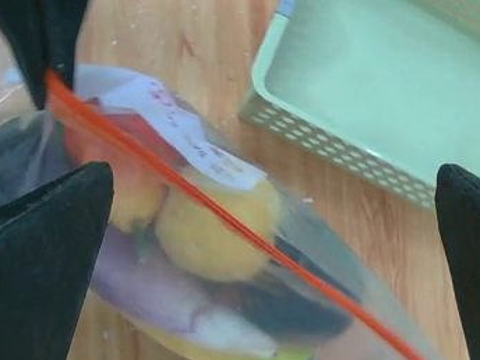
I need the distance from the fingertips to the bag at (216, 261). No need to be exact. Around 11 cm.
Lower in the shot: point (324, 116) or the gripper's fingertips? The gripper's fingertips.
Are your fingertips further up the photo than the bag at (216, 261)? Yes.
